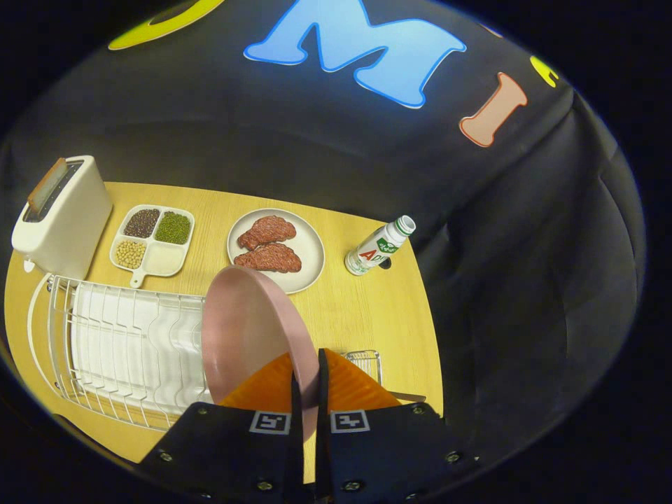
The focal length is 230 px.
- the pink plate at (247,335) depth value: 20cm
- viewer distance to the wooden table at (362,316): 47cm
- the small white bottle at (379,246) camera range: 43cm
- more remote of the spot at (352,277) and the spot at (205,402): the spot at (352,277)
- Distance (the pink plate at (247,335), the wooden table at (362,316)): 32cm
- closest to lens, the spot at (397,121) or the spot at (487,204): the spot at (397,121)
